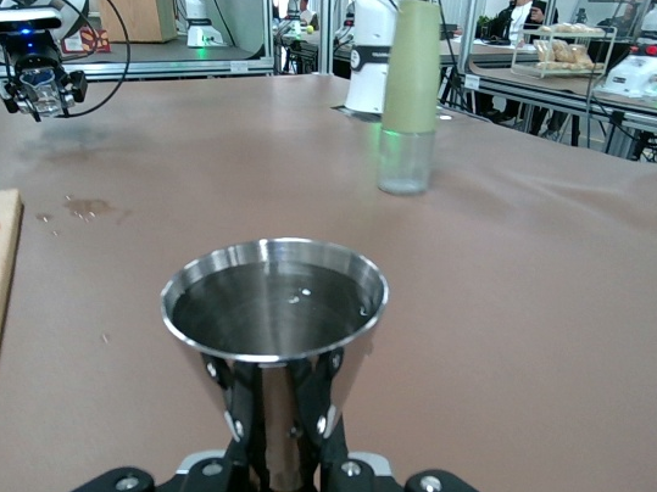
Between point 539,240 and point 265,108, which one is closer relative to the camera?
point 539,240

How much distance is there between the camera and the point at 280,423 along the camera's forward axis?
0.301ft

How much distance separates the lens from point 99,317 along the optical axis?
1.232 ft

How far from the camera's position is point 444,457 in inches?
10.44

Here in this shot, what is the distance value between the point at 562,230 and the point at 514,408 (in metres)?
0.315

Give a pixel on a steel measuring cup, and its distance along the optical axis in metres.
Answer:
[276, 305], 0.118 metres

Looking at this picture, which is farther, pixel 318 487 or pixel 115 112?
pixel 115 112

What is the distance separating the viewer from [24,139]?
34.08 inches

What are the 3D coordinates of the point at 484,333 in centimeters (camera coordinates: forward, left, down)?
(37.1, -12.3, 6.9)

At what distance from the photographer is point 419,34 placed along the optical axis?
0.567 m

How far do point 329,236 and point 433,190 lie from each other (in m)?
0.214

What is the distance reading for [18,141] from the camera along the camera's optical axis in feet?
2.779

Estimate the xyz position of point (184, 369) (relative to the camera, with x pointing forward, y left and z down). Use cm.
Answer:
(32.4, 10.0, 8.6)

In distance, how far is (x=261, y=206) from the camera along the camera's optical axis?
593mm

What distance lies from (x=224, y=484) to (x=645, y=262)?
20.25 inches

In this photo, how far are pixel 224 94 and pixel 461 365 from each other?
1194mm

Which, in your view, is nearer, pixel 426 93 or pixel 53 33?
pixel 426 93

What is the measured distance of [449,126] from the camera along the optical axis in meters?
1.029
